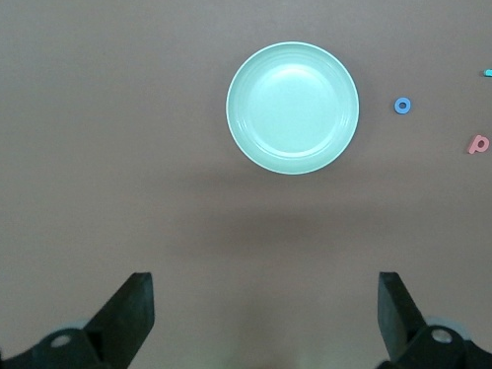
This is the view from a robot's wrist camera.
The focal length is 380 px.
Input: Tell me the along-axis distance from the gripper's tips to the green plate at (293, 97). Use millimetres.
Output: Still 427 millimetres.
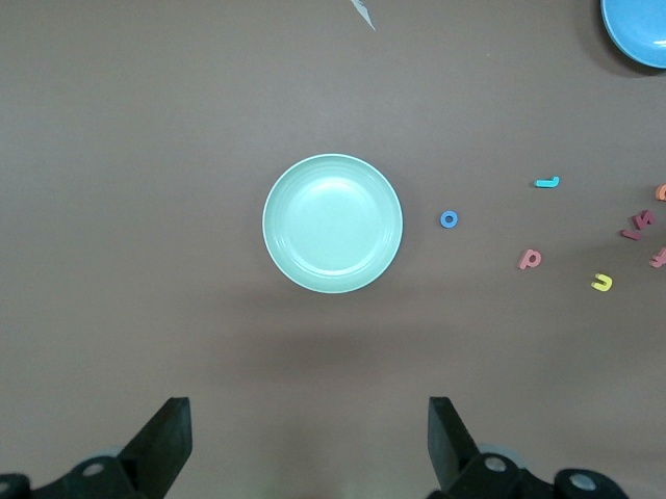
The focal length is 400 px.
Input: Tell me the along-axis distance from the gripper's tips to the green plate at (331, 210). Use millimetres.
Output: Still 427 millimetres.
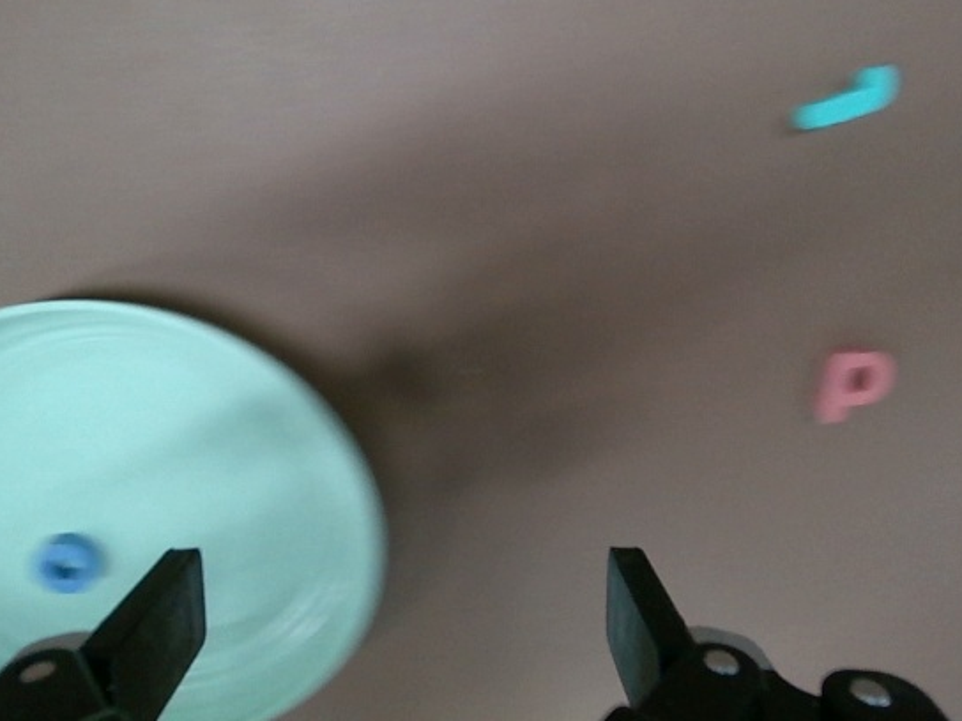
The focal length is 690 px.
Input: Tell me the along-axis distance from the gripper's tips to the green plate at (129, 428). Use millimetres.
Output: Still 95 millimetres.
